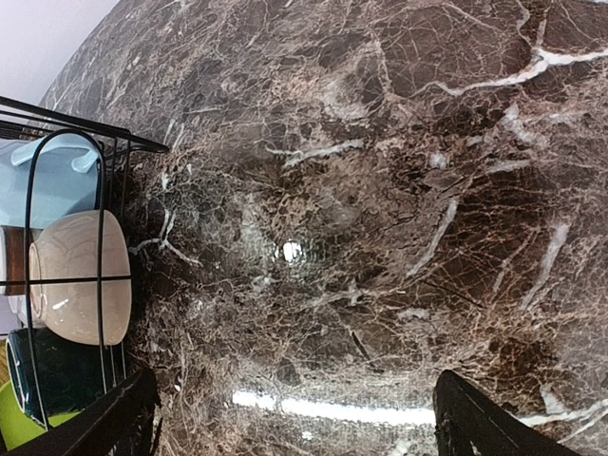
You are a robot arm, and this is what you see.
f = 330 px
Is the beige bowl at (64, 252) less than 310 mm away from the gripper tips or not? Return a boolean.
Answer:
True
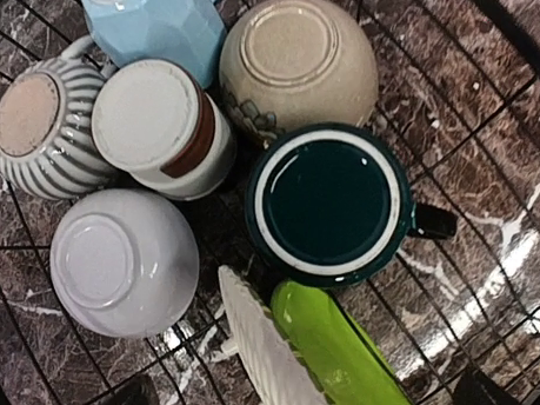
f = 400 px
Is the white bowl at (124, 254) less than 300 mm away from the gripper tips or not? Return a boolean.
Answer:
True
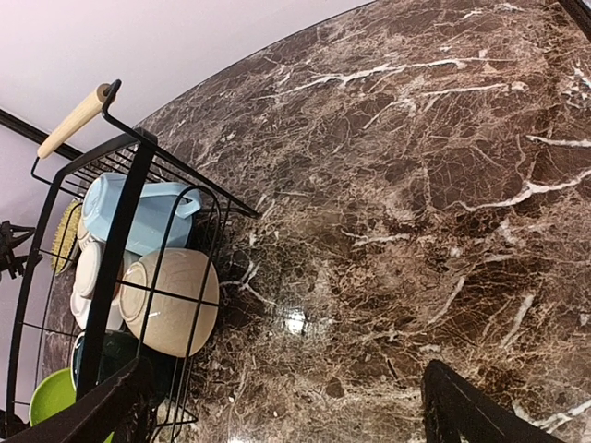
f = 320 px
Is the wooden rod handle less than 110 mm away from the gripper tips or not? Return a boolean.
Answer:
False
